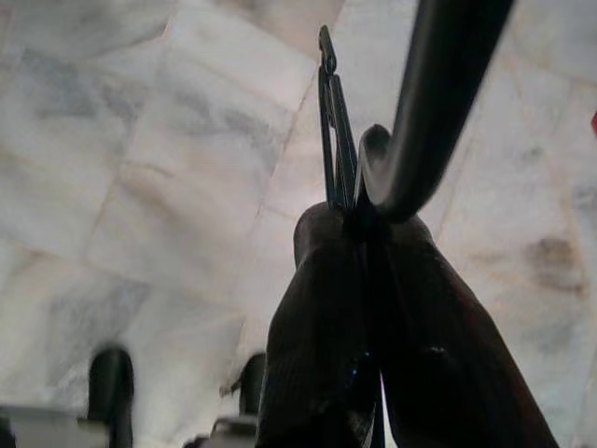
- Estimate the true distance between pixel column 90, row 283 and pixel column 155, row 48. Report lengths in cm.
- 45.5 centimeters or so.
- Distance between pixel column 116, row 234 and pixel column 296, row 95 please
Report lengths in cm.
- It's about 41.4 centimeters.
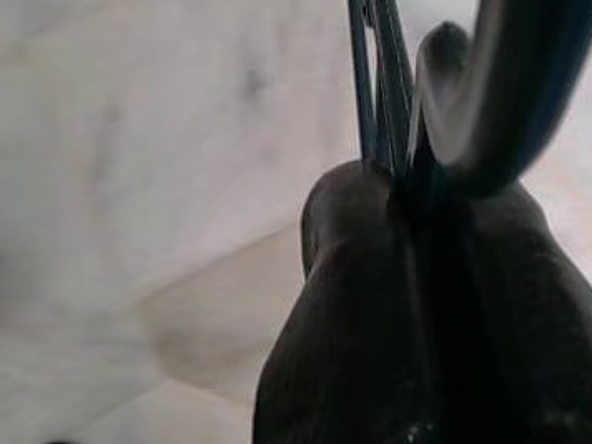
- Estimate the true distance between pixel column 296, row 335 and pixel column 268, row 140. Report lengths in cm.
- 63.4 centimeters or so.
- Distance between pixel column 493, row 313 and pixel column 9, row 200 please
Report lengths in cm.
- It's about 75.9 centimeters.
